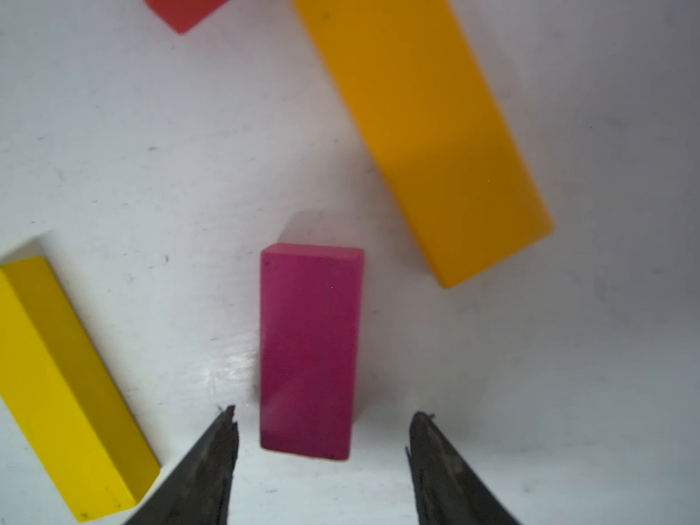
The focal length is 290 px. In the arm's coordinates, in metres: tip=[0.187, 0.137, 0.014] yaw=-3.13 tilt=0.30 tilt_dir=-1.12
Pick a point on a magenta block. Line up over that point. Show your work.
Magenta block: pixel (310, 312)
Spot straight below the gripper: (329, 432)
Offset right in the picture ≈ -0.005 m
Offset up in the picture ≈ 0.040 m
Picture right, in the arm's axes = (cos(yaw), sin(yaw)) = (cos(-3.13), sin(-3.13)) = (-1.000, -0.012)
Picture up, in the arm's axes = (-sin(yaw), cos(yaw)) = (0.012, -1.000)
Move = offset right * picture right + offset up * picture up = -0.005 * (-1.000, -0.012) + 0.040 * (0.012, -1.000) = (0.005, -0.040) m
Target = tip + move = (0.187, 0.137) + (0.005, -0.040) = (0.192, 0.097) m
Length of the move = sqrt(0.005^2 + (-0.040)^2) = 0.040 m
Lined up already (within 0.02 m)? 0.040 >= 0.02, so no
